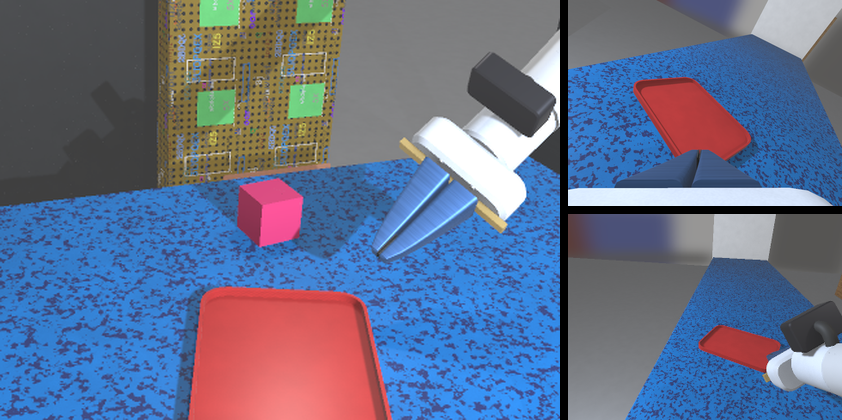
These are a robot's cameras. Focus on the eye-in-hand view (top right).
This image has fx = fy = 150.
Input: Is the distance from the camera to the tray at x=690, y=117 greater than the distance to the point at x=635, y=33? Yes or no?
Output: No.
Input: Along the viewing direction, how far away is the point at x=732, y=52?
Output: It's roughly 68.6 cm from the lens.
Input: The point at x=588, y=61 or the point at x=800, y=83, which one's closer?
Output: That would be the point at x=800, y=83.
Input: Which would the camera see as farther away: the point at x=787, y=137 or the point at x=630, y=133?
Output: My answer is the point at x=787, y=137.
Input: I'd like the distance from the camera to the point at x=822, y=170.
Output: That's 27.9 cm.
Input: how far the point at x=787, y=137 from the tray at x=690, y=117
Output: Approximately 21.1 cm.
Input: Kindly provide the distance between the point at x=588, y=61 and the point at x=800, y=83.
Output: Somewhere around 159.8 cm.
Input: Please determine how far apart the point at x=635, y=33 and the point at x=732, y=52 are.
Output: Estimated: 203.5 cm.
